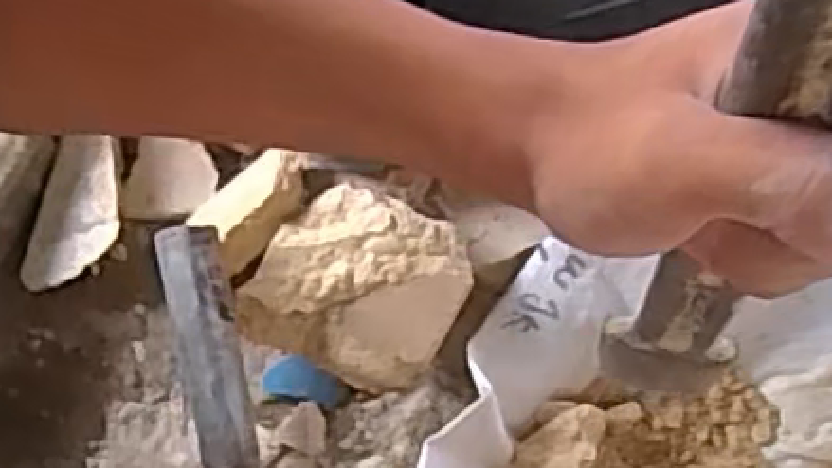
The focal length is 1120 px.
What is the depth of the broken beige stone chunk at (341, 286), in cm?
57.9
